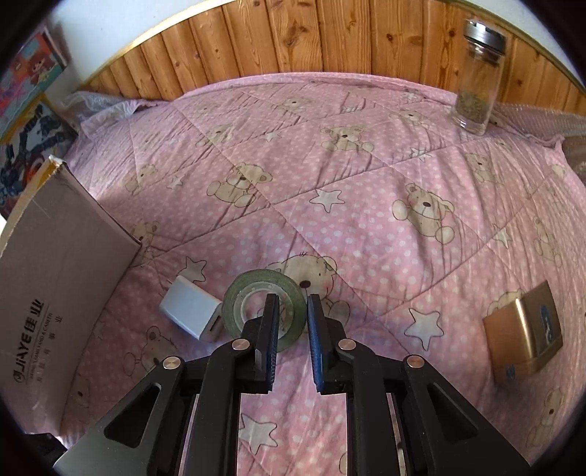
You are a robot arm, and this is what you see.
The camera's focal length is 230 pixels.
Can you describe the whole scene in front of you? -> I see a bed-like surface covered with a pink sheet printed with teddy bears and stars, with a wooden panel behind it. A green ring that looks like a roll of tape and a small white block lie close to my dark gripper fingers. There is also a cardboard box on the left, a small brown box on the right and a clear jar with a dark lid near the back.
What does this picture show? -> It shows my black gripper reaching over a pink teddy-bear-patterned sheet with a green ring, a small white block, boxes and a jar on it.
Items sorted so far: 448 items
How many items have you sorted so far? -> I have sorted 448 items so far.
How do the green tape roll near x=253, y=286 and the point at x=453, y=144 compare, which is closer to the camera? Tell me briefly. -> The green tape roll near x=253, y=286, I think.
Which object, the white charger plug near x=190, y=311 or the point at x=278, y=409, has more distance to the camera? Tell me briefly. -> That would be the white charger plug near x=190, y=311.
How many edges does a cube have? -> A cube has 12 edges.
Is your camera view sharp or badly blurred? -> Mostly sharp.
